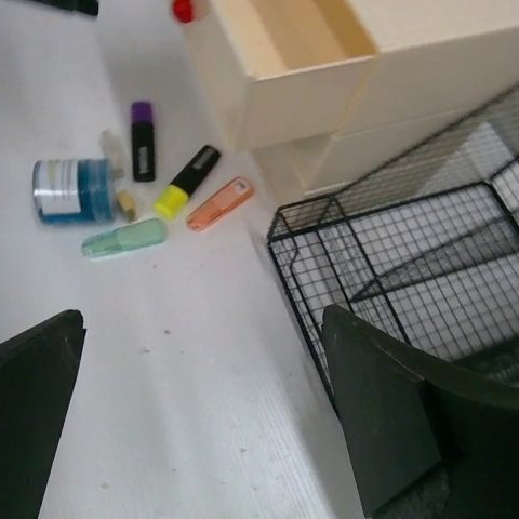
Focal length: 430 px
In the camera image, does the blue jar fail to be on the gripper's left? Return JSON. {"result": "no"}
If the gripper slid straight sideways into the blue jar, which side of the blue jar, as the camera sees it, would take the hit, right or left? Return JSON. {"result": "right"}
